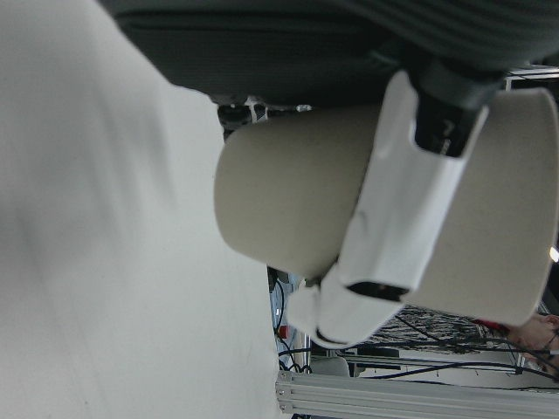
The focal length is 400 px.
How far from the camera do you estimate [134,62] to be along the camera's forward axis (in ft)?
0.898

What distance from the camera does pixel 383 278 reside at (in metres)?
0.083

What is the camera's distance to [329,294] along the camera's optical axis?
9.8 centimetres

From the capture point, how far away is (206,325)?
38.9 centimetres

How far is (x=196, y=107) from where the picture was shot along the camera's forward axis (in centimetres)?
36.8

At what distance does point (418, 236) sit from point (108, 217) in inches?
8.41

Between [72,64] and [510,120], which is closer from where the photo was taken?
[510,120]

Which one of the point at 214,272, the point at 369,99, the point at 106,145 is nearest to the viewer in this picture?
the point at 369,99

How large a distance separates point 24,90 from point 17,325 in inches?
4.24

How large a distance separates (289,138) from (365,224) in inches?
1.58

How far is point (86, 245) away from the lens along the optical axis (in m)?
0.227

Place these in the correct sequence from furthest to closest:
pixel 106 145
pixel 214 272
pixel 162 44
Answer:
pixel 214 272
pixel 106 145
pixel 162 44

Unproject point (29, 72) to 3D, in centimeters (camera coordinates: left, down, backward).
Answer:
(11.8, -6.4, -18.9)

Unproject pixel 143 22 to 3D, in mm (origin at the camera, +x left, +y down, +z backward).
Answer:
(25, -34, -73)

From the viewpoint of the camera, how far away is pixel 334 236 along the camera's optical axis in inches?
4.07

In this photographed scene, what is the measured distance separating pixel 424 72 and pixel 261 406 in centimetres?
59.7

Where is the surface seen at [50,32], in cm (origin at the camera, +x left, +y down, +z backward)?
(11.5, -8.8, -20.1)

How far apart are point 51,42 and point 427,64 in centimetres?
20.2

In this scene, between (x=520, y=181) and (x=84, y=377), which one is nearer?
(x=520, y=181)

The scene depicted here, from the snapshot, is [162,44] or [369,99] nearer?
[162,44]

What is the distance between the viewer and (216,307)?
0.414 meters

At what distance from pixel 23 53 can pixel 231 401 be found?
1.329 ft

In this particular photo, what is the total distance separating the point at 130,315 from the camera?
26.8cm
